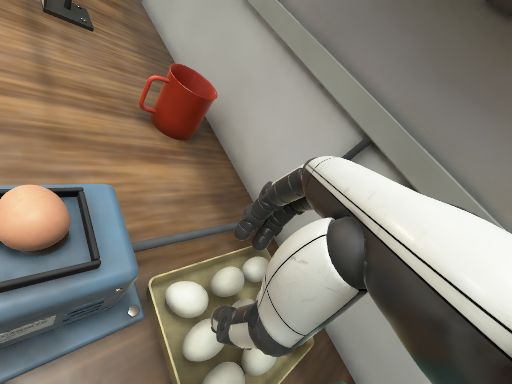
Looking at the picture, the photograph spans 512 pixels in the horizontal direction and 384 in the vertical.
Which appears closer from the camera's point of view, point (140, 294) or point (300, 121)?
point (140, 294)

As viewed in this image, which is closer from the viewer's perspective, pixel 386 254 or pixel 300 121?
pixel 386 254

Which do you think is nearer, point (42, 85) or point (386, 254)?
point (386, 254)

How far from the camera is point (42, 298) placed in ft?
0.572

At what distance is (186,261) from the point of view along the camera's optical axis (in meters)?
0.382

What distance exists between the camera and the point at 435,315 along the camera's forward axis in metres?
0.064

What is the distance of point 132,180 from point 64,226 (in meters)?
0.245

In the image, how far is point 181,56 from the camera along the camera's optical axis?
790 mm

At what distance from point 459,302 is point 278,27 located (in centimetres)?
58.5

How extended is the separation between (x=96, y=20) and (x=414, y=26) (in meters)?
0.810

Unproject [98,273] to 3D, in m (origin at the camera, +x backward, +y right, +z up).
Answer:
(-0.204, -0.140, -0.072)

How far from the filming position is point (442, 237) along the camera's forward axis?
71 mm

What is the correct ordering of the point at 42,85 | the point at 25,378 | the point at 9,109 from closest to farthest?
the point at 25,378
the point at 9,109
the point at 42,85

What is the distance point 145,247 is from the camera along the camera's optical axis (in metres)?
0.310

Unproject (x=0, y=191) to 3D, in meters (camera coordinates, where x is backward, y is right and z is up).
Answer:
(-0.187, -0.208, 0.000)

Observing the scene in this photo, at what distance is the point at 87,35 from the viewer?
59.6 cm

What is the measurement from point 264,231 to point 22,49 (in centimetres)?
58.9

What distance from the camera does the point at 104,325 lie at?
0.261 meters

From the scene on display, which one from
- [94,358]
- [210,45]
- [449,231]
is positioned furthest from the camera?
[210,45]

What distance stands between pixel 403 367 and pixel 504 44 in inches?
19.84

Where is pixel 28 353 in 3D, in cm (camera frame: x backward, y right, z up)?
(-21.6, -21.4, -15.2)

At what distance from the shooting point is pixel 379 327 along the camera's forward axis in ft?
1.353

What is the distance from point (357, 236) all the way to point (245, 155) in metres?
0.535
